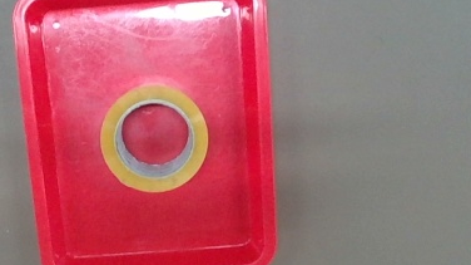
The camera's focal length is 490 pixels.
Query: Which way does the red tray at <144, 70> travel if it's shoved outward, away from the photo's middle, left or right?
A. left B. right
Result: A
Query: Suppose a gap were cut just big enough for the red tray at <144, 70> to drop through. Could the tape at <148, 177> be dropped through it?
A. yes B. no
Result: A
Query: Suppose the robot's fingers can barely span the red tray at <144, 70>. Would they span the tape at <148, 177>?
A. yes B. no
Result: A
